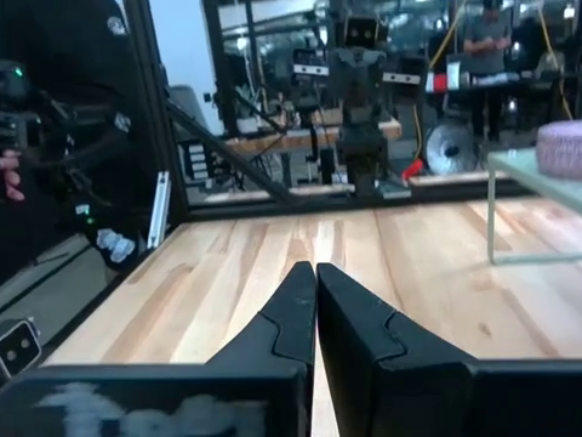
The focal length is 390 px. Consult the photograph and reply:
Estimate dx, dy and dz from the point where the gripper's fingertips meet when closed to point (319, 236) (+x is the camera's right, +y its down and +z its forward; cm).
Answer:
(3.7, 1.1, 53.5)

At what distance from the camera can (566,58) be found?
165.06 inches

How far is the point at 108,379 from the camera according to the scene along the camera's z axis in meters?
0.034

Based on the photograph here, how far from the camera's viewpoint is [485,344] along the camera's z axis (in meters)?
0.359

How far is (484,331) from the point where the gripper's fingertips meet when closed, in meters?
0.331

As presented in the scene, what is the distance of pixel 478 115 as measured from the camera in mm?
4419

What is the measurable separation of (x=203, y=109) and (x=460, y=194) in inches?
87.67

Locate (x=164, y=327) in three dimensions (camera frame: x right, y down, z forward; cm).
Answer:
(-14.3, 12.2, 44.3)

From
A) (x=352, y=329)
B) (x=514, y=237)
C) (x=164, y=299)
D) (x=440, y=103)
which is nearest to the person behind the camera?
(x=352, y=329)

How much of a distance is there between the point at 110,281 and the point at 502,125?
485.7 centimetres

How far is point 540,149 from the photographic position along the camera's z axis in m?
0.366

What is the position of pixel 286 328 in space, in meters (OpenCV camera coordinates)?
(-0.001, 0.019, 0.069)

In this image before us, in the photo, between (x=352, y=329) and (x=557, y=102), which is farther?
(x=557, y=102)

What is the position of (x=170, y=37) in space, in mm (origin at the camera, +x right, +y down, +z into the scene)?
(-881, -1325, 2848)

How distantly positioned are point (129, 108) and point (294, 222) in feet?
1.238

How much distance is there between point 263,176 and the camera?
73.4cm

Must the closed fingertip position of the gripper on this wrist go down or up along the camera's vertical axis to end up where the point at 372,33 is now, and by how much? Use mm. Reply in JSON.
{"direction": "up", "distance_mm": 264}

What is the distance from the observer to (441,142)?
11.127ft

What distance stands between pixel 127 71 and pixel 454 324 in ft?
2.241

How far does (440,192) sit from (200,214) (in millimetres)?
457

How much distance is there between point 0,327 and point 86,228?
0.470 meters

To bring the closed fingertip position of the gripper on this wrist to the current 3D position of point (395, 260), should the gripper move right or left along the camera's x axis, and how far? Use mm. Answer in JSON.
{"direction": "right", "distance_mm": 131}

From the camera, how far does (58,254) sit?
2.962m

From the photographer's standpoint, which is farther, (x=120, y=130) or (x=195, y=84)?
(x=195, y=84)

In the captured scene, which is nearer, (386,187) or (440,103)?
(386,187)

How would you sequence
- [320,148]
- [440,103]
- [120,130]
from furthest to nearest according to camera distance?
1. [440,103]
2. [320,148]
3. [120,130]

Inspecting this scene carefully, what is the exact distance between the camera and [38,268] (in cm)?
272.6
